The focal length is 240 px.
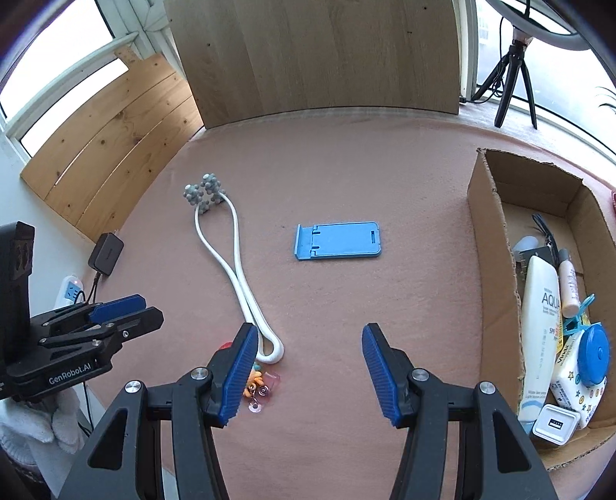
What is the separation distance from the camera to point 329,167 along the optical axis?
26.0cm

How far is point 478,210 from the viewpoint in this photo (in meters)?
0.160

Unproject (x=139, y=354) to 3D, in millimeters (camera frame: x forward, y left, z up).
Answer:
(196, 185, -96)

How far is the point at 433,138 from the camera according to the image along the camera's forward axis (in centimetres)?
25.3

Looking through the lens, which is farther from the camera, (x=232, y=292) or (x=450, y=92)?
(x=450, y=92)

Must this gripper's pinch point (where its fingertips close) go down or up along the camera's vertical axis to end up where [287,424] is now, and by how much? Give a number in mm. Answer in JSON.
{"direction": "down", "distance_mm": 76}

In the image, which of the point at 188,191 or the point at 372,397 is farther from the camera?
the point at 188,191

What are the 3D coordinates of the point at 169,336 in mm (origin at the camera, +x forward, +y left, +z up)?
(198, 137, -70)

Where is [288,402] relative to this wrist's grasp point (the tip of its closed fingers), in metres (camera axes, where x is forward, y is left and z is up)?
(0.020, 0.016, -0.061)

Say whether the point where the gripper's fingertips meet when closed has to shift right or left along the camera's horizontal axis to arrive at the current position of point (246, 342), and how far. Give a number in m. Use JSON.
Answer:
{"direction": "left", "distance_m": 0.028}

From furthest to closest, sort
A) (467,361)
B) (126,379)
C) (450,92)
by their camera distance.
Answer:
(450,92)
(126,379)
(467,361)

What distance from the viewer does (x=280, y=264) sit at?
20.9cm

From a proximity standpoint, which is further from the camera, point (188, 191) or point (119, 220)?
point (119, 220)

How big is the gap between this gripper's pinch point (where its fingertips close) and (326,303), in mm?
54

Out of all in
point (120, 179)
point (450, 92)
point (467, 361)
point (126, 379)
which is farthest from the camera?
point (120, 179)

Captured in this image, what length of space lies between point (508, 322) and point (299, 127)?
0.368 metres

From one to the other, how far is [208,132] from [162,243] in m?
0.311

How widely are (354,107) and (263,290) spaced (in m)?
0.345

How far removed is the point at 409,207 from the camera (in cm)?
20.6

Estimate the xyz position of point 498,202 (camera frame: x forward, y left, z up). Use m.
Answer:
(0.118, -0.128, 0.044)

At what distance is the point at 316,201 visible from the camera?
236 millimetres

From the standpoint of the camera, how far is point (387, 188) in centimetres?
22.4

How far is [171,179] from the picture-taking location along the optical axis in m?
0.355

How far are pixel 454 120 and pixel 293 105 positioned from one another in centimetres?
28.4

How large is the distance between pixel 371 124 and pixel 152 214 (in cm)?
36.4

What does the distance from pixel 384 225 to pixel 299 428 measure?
0.180 metres

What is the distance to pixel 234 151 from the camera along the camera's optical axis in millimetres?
340
